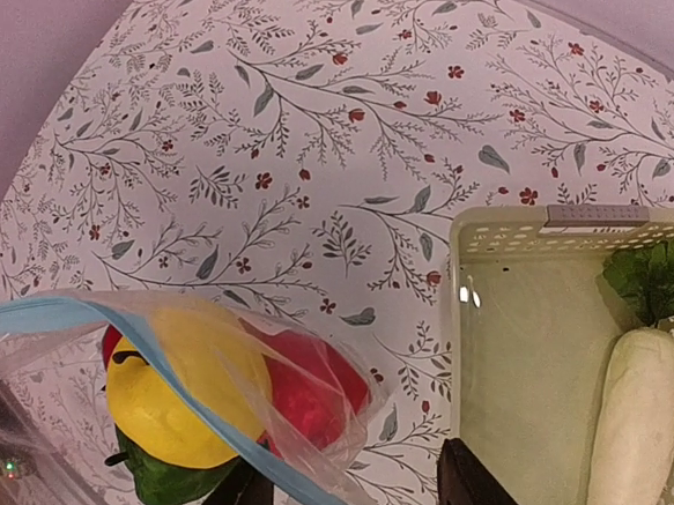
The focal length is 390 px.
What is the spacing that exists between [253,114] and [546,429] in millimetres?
389

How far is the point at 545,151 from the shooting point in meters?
0.312

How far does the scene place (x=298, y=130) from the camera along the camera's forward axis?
1.179 feet

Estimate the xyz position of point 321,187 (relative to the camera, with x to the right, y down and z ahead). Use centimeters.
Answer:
(-1.3, -5.6, 34.2)

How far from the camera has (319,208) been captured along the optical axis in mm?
338

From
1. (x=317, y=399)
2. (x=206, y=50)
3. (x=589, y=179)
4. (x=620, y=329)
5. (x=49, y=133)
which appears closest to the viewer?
(x=317, y=399)

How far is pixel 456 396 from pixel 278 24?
16.36 inches

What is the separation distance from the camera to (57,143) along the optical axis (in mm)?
431

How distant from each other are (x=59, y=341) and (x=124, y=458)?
0.259 metres

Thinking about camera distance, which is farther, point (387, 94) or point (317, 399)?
point (387, 94)

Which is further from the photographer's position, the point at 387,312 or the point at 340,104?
the point at 340,104

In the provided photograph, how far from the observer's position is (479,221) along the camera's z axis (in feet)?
0.752

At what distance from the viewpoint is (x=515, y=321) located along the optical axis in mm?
285

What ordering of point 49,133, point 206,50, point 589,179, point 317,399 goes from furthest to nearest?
point 49,133 > point 206,50 > point 589,179 > point 317,399

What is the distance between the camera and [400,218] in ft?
1.060

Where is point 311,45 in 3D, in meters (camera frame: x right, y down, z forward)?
(-0.028, -0.221, 0.382)

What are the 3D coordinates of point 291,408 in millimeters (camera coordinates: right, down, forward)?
(-22, 74, 176)

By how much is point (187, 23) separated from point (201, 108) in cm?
15.6

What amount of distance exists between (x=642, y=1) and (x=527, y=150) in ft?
0.787

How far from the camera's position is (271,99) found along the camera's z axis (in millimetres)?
373

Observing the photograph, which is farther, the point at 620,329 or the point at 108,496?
the point at 108,496

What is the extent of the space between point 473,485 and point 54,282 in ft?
1.565

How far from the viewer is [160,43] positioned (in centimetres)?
43.1
